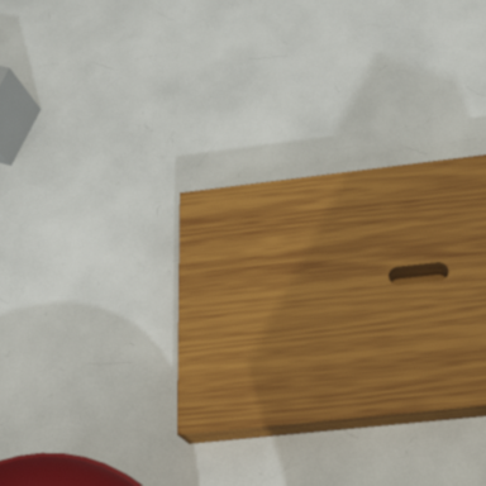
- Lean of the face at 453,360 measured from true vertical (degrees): 90°
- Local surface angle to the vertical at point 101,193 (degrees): 90°
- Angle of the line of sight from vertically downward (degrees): 29°
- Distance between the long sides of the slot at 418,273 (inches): 0.3 inches
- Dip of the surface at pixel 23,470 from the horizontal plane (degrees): 81°
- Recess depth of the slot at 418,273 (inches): 0.5 inches
